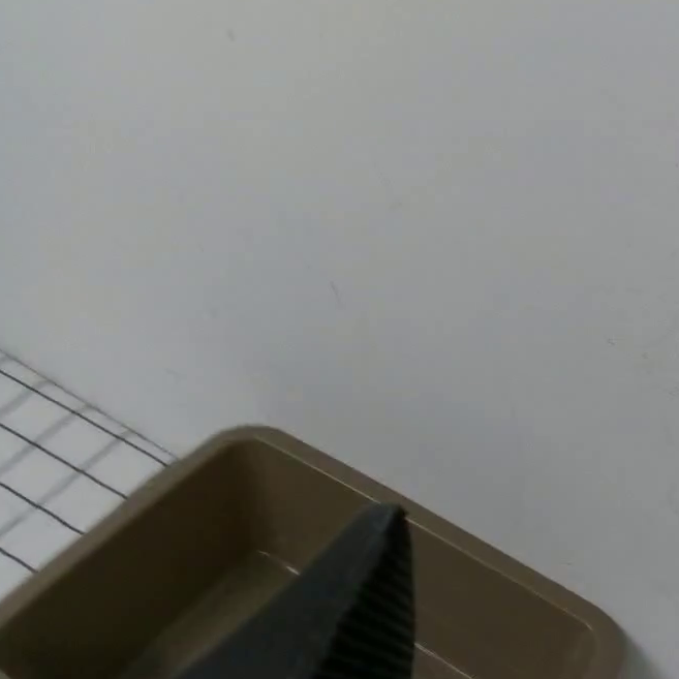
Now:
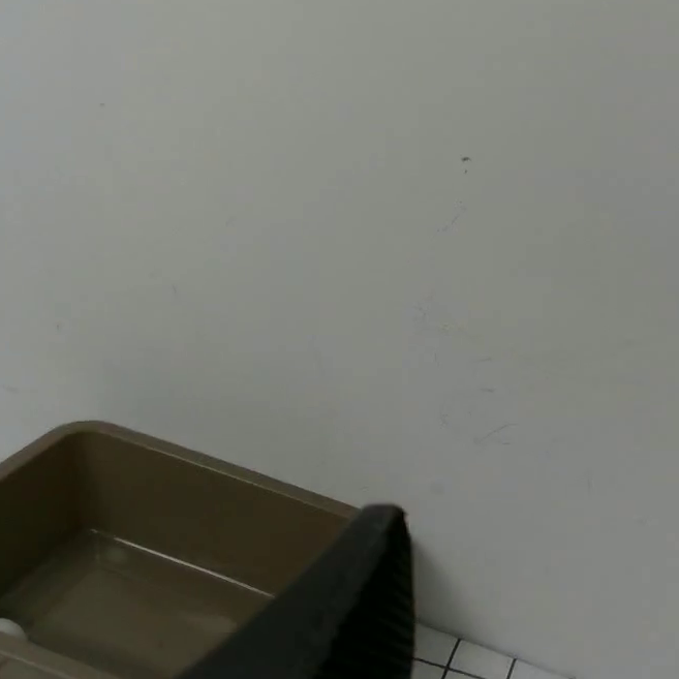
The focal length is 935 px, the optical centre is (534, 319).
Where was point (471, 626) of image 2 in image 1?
out of view
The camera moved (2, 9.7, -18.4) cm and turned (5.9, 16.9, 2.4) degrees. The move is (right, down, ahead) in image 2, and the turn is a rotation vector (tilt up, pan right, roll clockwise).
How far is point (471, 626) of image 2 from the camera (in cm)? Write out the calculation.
Match in image 1: out of view, so can't triangulate
Depth ≈ 67.2 cm
